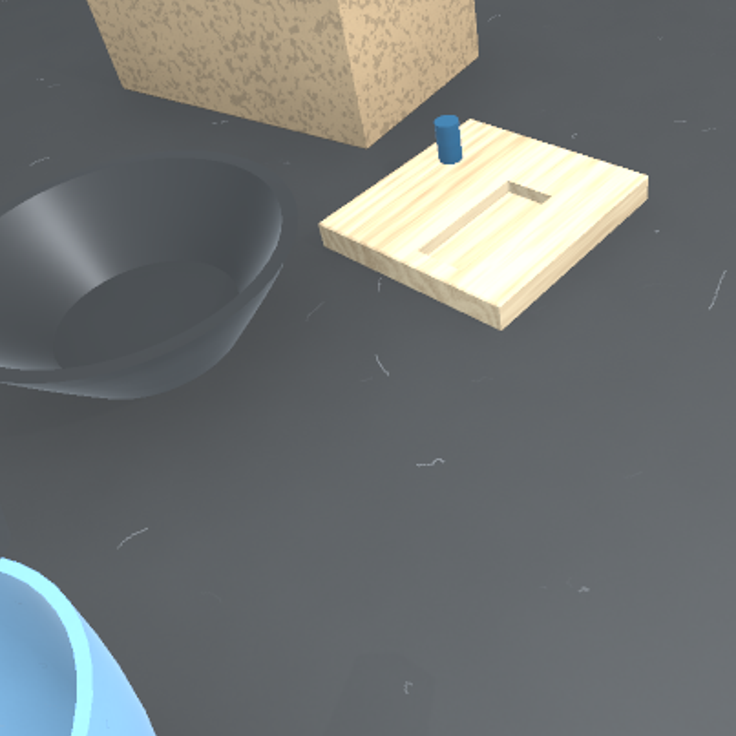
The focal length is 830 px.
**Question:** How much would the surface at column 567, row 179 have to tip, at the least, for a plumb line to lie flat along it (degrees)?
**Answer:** 90 deg

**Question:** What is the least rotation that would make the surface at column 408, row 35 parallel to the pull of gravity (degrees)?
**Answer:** 0 deg

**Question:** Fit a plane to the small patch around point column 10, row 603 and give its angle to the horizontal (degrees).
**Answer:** 88 deg

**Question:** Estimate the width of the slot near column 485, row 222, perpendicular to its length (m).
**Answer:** 0.015 m

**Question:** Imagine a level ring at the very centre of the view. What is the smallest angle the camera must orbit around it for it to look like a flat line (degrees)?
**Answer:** 43 deg

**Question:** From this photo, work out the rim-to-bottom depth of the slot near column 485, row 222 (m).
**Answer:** 0.004 m

